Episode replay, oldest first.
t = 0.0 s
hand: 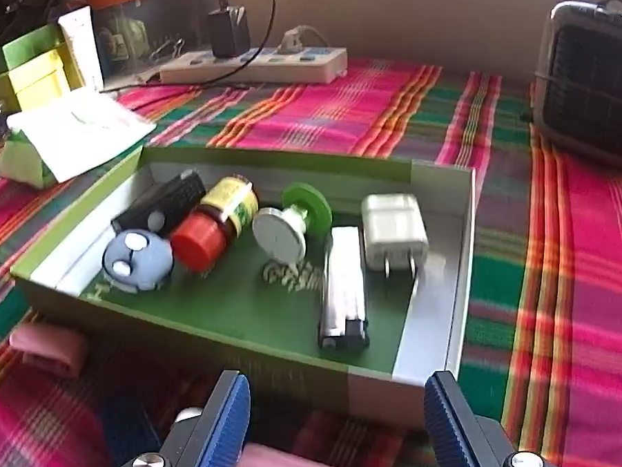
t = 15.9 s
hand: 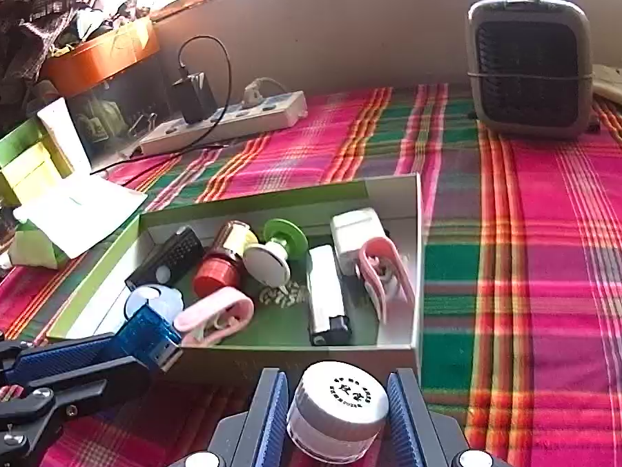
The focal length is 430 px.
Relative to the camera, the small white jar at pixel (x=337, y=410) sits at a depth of four inches.
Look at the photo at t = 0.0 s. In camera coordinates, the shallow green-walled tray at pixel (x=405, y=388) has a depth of six inches.
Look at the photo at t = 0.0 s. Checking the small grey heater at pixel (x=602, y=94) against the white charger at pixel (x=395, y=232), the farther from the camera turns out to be the small grey heater.
